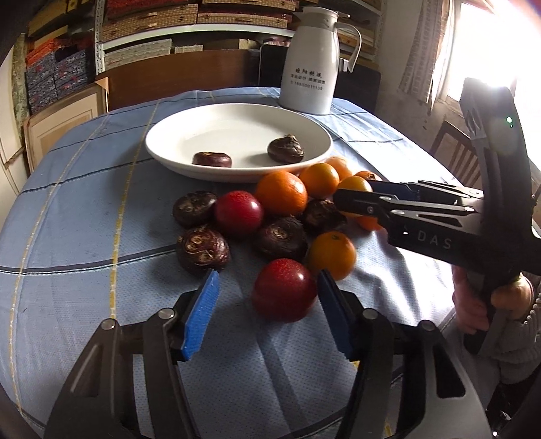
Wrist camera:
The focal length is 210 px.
Range to the point at (361, 274) (centimetres)?
16.1 cm
Tell me the distance between the point at (149, 77) and the point at (113, 152). Answer in centimetres.
91.8 cm
please estimate depth for the point at (313, 103)
Answer in centimetres.
43.8 cm
Looking at this photo, what's the depth of the point at (414, 331) (centimetres)?
6.2 cm
